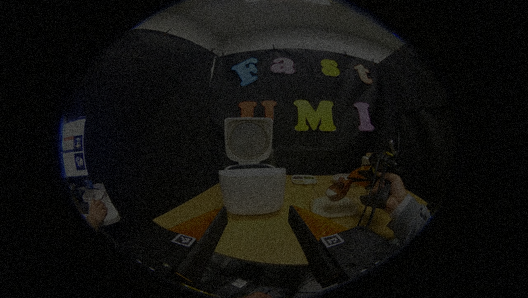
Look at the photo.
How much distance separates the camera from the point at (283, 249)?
roughly 23.3 cm
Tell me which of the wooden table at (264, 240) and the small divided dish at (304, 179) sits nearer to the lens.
the wooden table
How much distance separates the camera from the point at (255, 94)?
roughly 103.0 cm
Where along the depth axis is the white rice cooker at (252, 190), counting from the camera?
roughly 39.2 cm
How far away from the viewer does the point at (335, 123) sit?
roughly 91.5 cm
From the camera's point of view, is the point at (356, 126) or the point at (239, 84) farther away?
the point at (239, 84)
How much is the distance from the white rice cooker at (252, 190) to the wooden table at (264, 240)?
roughly 17.8 cm
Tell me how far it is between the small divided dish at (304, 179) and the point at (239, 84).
roughly 102.9 cm
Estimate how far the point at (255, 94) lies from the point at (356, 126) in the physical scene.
roughly 89.8 cm
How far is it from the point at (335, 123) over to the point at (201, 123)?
roughly 108.7 cm
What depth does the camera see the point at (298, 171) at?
roughly 100.5 cm
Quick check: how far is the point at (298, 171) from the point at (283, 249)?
roughly 81.1 cm
